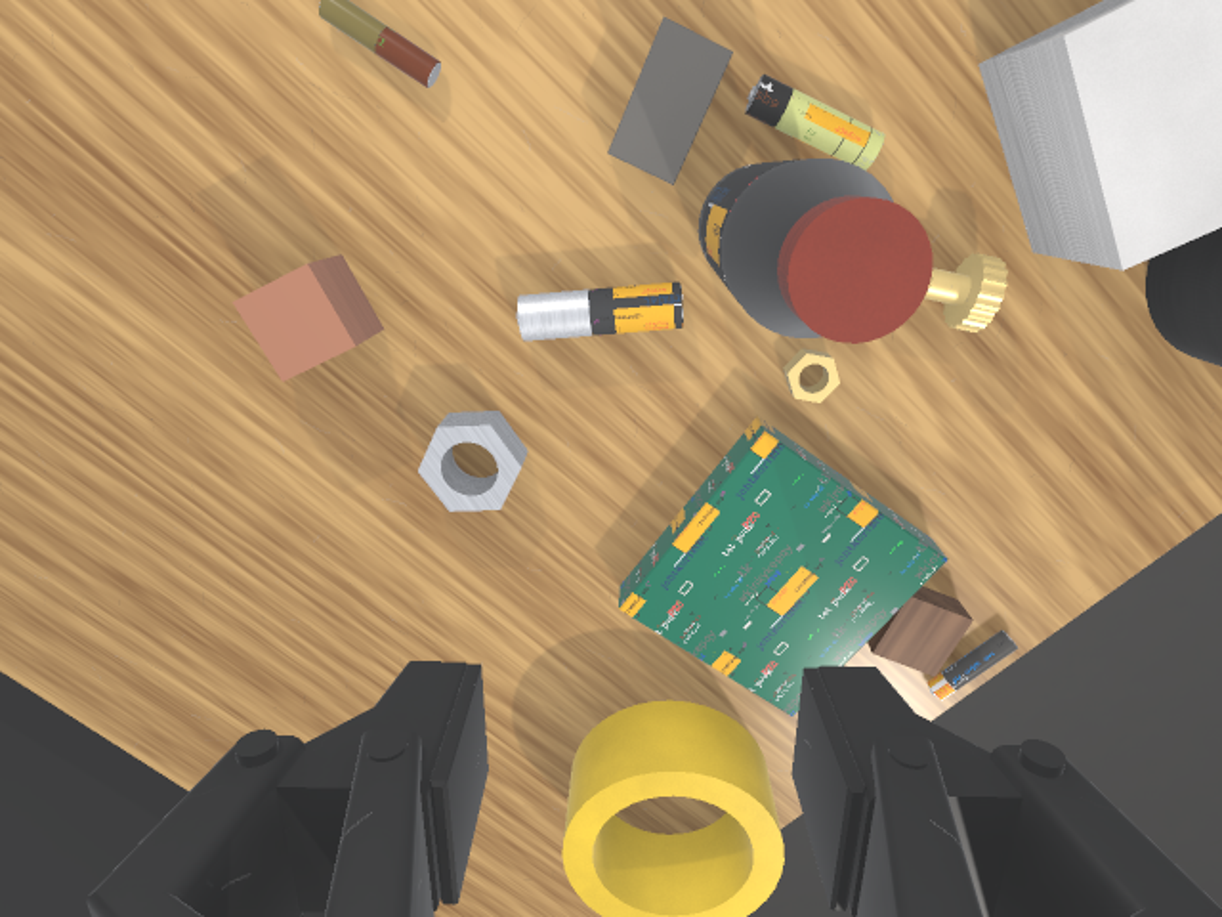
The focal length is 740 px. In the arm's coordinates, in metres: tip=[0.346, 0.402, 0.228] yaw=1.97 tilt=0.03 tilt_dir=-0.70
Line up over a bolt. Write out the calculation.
Bolt: at (970, 291)
Where the gripper would land: (640, 361)
Gap right in the picture: about 0.123 m
Gap up in the picture: about 0.033 m
Picture right, in the arm's axes = (cos(yaw), sin(yaw)) = (cos(1.97), sin(1.97)) = (-0.389, 0.921)
Picture up, in the arm's axes = (-sin(yaw), cos(yaw)) = (-0.921, -0.389)
Move = gap right * picture right + gap up * picture up = 0.123 * (-0.389, 0.921) + 0.033 * (-0.921, -0.389) = (-0.078, 0.100) m
Target = tip + move = (0.346, 0.402) + (-0.078, 0.100) = (0.268, 0.502) m
Length of the move = sqrt((-0.078)^2 + 0.100^2) = 0.127 m
Lined up before the move (within 0.02 m)? 0.127 >= 0.02, so no
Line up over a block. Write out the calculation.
Block: at (669, 100)
Where the gripper would land: (640, 361)
Gap right in the picture: about 0.009 m
Gap up in the picture: about 0.098 m
Picture right, in the arm's axes = (cos(yaw), sin(yaw)) = (cos(1.97), sin(1.97)) = (-0.389, 0.921)
Picture up, in the arm's axes = (-sin(yaw), cos(yaw)) = (-0.921, -0.389)
Move = gap right * picture right + gap up * picture up = 0.009 * (-0.389, 0.921) + 0.098 * (-0.921, -0.389) = (-0.094, -0.030) m
Target = tip + move = (0.346, 0.402) + (-0.094, -0.030) = (0.252, 0.372) m
Length of the move = sqrt((-0.094)^2 + (-0.030)^2) = 0.099 m
Lined up before the move (within 0.02 m)? 0.099 >= 0.02, so no
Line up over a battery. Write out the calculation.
Battery: at (600, 312)
Where the gripper would land: (640, 361)
Gap right in the picture: about -0.016 m
Gap up in the picture: about 0.023 m
Picture right, in the arm's axes = (cos(yaw), sin(yaw)) = (cos(1.97), sin(1.97)) = (-0.389, 0.921)
Picture up, in the arm's axes = (-sin(yaw), cos(yaw)) = (-0.921, -0.389)
Move = gap right * picture right + gap up * picture up = -0.016 * (-0.389, 0.921) + 0.023 * (-0.921, -0.389) = (-0.015, -0.024) m
Target = tip + move = (0.346, 0.402) + (-0.015, -0.024) = (0.331, 0.378) m
Length of the move = sqrt((-0.015)^2 + (-0.024)^2) = 0.028 m
Lined up before the move (within 0.02 m)? 0.028 >= 0.02, so no
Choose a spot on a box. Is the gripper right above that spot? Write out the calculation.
Box: at (778, 568)
Where the gripper would land: (640, 361)
Gap right in the picture: about 0.060 m
Gap up in the picture: about -0.086 m
Picture right, in the arm's axes = (cos(yaw), sin(yaw)) = (cos(1.97), sin(1.97)) = (-0.389, 0.921)
Picture up, in the arm's axes = (-sin(yaw), cos(yaw)) = (-0.921, -0.389)
Move = gap right * picture right + gap up * picture up = 0.060 * (-0.389, 0.921) + (-0.086) * (-0.921, -0.389) = (0.056, 0.089) m
Target = tip + move = (0.346, 0.402) + (0.056, 0.089) = (0.402, 0.491) m
Length of the move = sqrt(0.056^2 + 0.089^2) = 0.105 m
Lined up (within 0.02 m)? 0.105 >= 0.02, so no
